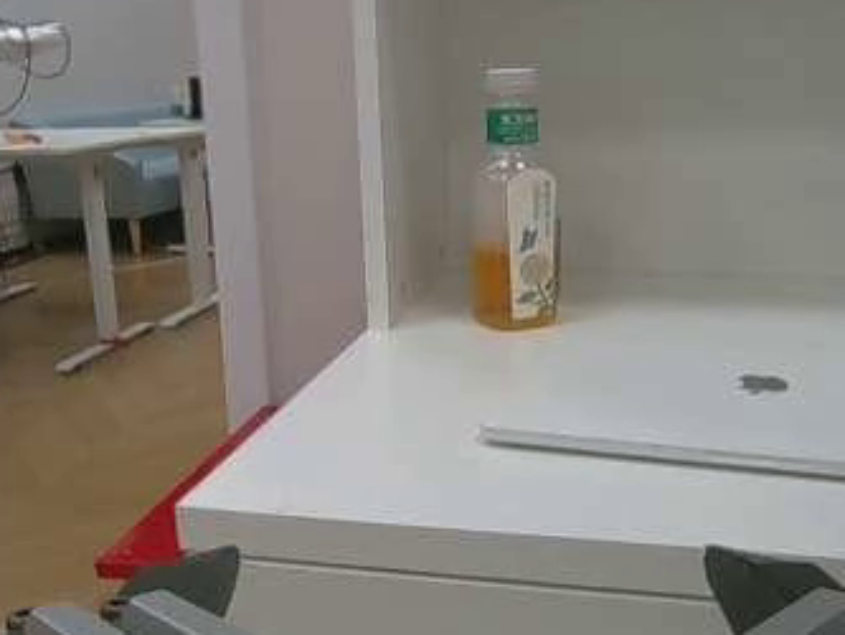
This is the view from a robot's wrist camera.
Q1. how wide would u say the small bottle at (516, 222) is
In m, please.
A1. Maybe 0.057 metres.

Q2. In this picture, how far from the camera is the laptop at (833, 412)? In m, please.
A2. Roughly 0.525 metres.

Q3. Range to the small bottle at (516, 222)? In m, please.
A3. It's about 0.721 metres away.

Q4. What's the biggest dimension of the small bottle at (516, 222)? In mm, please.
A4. 186 millimetres end to end.

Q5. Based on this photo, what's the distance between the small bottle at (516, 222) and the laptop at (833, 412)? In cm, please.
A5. The distance is about 27.5 centimetres.

